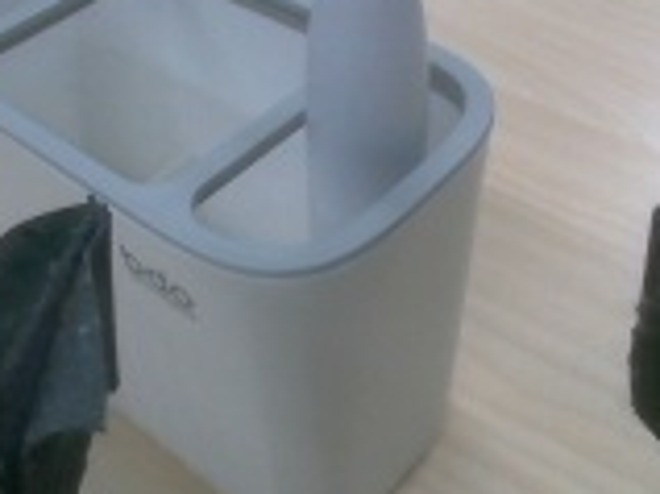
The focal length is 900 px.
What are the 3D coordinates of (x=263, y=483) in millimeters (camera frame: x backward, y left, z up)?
(-221, 16, -57)

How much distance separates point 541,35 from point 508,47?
0.02 meters

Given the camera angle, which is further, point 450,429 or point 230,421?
point 450,429

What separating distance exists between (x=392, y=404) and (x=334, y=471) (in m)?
0.02

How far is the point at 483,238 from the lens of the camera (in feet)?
1.05

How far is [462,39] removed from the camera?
407mm

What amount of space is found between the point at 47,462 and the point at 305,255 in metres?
0.09

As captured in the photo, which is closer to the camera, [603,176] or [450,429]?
[450,429]

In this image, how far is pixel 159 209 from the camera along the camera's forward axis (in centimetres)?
16.7

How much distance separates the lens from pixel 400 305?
0.617ft

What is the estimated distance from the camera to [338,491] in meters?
0.22

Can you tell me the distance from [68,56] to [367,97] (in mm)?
108

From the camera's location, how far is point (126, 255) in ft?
0.59

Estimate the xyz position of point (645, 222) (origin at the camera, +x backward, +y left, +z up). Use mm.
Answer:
(-327, -112, 9)

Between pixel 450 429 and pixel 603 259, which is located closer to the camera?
pixel 450 429

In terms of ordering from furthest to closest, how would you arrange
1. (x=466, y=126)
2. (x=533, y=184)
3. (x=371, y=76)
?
1. (x=533, y=184)
2. (x=466, y=126)
3. (x=371, y=76)

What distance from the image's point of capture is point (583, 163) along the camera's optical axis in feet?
1.14

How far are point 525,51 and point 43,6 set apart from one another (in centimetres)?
24.1

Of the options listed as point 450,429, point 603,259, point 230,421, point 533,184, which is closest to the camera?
point 230,421

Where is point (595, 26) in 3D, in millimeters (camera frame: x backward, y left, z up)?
(-413, -121, 101)

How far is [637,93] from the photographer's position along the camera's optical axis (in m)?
0.38

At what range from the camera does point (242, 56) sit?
24.5cm

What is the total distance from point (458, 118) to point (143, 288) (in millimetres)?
77
